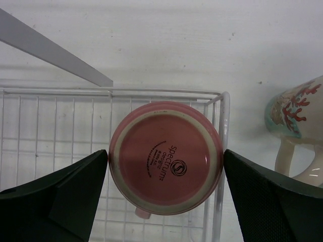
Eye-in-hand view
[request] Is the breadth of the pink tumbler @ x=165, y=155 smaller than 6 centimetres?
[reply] Nope
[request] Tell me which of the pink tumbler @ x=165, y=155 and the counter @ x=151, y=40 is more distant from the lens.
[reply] The counter
